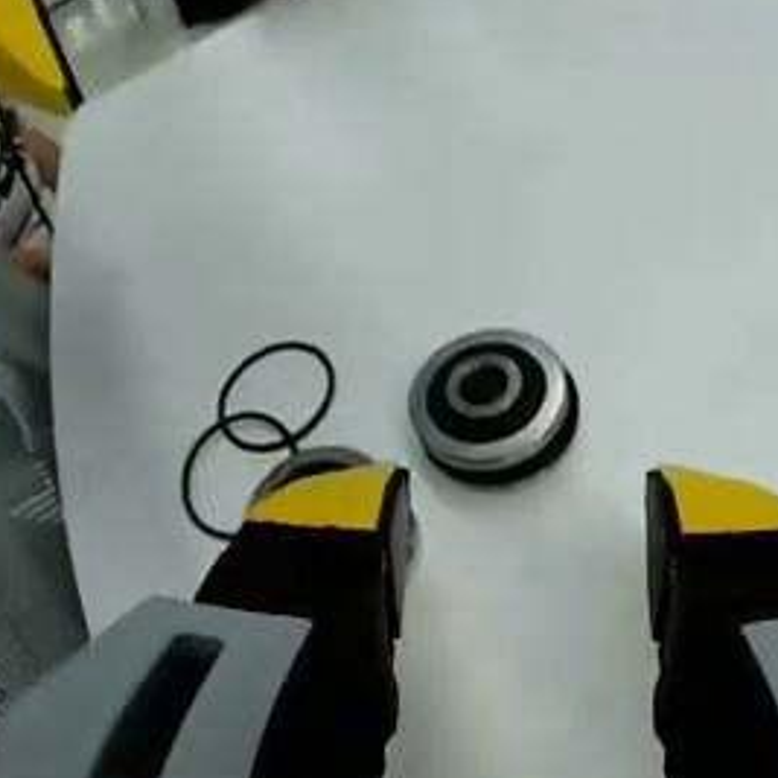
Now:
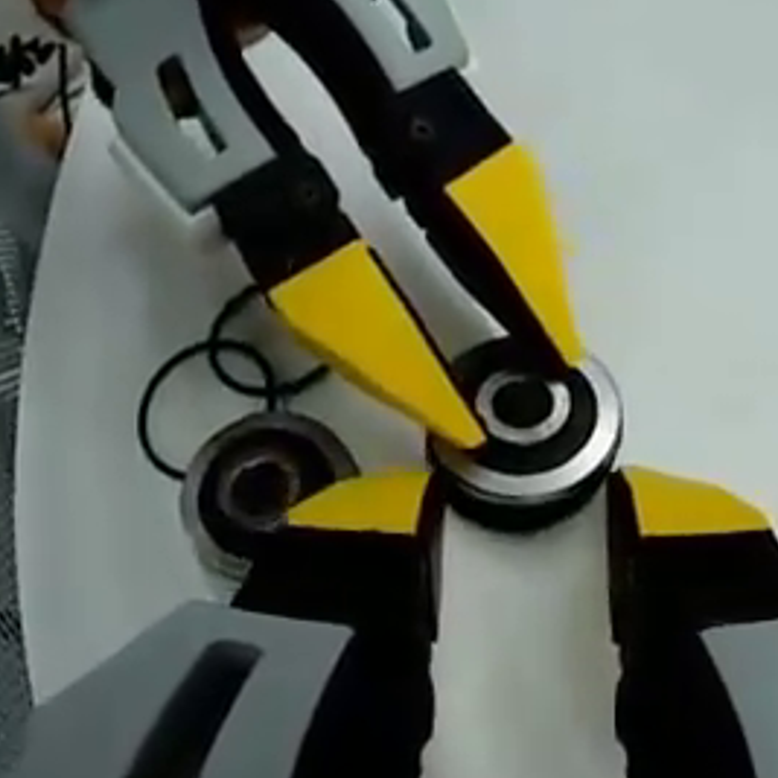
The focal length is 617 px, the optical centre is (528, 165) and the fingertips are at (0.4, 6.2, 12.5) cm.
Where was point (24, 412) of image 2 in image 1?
[70, 509]
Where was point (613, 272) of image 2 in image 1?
[560, 267]
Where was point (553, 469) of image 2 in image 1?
[517, 432]
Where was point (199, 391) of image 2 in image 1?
[227, 462]
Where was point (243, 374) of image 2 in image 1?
[259, 436]
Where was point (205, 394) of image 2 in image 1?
[233, 463]
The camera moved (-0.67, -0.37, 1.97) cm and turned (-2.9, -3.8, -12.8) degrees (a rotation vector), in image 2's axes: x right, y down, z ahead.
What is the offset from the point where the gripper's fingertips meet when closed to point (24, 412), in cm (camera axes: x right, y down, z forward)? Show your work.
In image 1: (70, 509)
Lens distortion: too large to triangulate
Depth: about 13.1 cm
Right of the camera: about -15.5 cm
Down from the camera: about 7.6 cm
Offset = (right, down, depth) - fingertips = (-15.5, 7.6, 13.1) - (0.4, 6.2, 12.5) = (-15.9, 1.4, 0.6) cm
Between the fingers? no
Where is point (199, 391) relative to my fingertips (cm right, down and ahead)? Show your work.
In image 1: (227, 462)
Lens distortion: too large to triangulate
Depth: about 14.4 cm
Right of the camera: about -9.0 cm
Down from the camera: about 6.2 cm
Offset = (right, down, depth) - fingertips = (-9.0, 6.2, 14.4) - (0.4, 6.2, 12.5) = (-9.4, 0.0, 1.9) cm
Between the fingers? no
